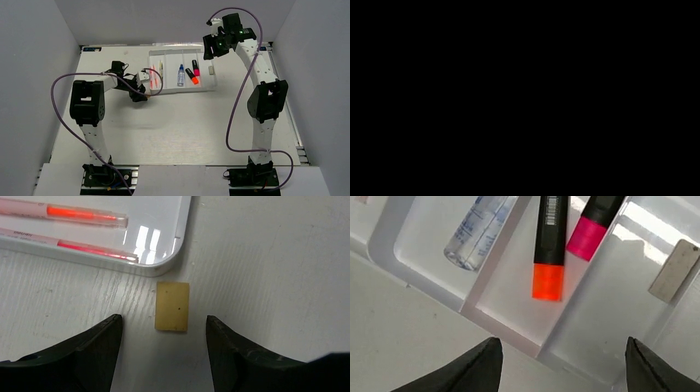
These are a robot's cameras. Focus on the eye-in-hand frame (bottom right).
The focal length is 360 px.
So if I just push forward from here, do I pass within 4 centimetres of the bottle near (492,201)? no
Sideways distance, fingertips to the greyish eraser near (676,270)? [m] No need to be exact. Looks like 0.09 metres right.
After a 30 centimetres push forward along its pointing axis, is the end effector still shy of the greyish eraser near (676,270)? no
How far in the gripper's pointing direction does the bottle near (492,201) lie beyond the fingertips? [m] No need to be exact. The bottle near (492,201) is 0.18 metres ahead.
